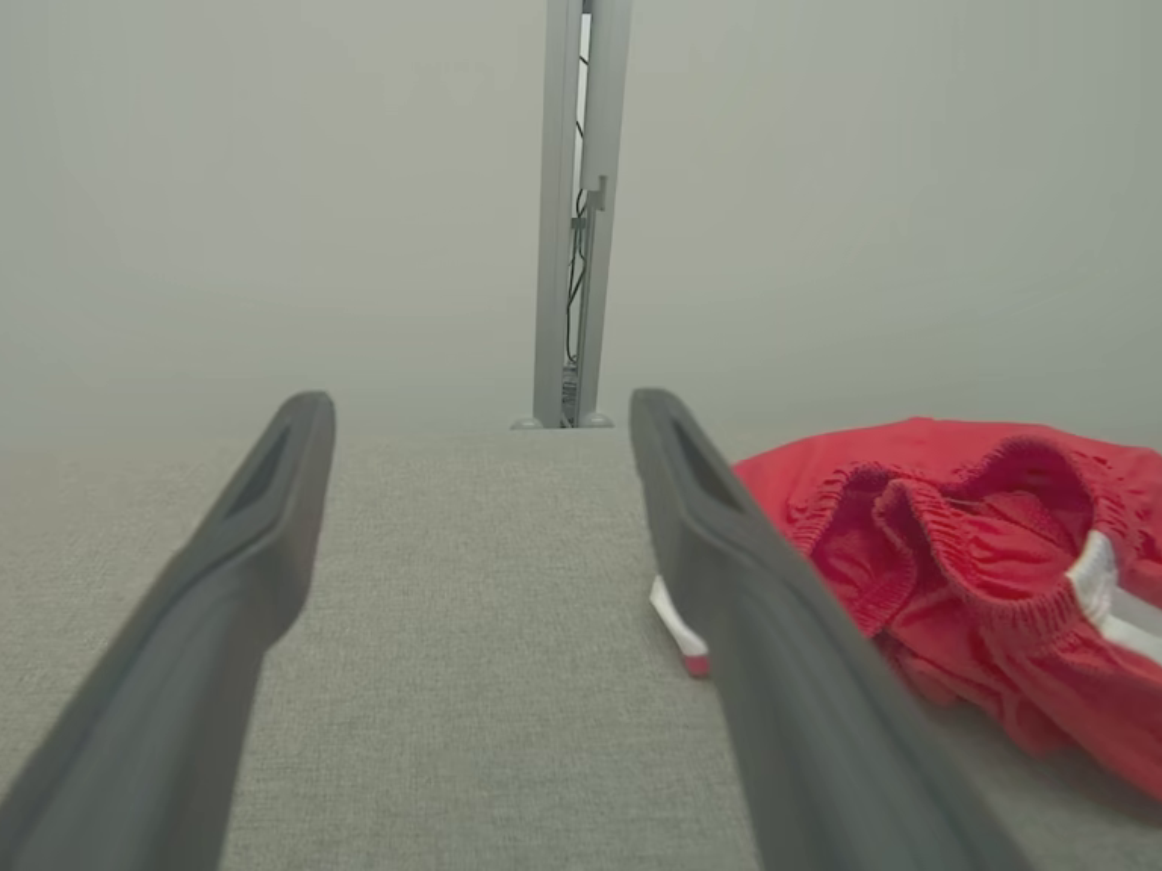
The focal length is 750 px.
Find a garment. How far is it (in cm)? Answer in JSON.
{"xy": [1017, 585], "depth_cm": 22.8}
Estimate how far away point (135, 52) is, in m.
0.658
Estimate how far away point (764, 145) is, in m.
0.718
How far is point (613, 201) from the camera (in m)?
0.736
